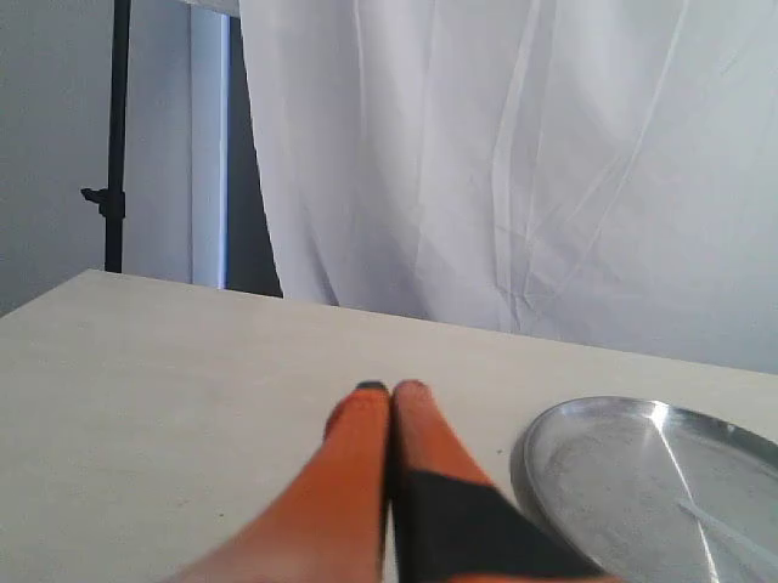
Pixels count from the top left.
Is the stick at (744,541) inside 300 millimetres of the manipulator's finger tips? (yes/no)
no
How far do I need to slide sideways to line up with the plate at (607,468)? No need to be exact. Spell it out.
right one hundred sixty-one millimetres
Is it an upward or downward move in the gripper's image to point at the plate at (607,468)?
down
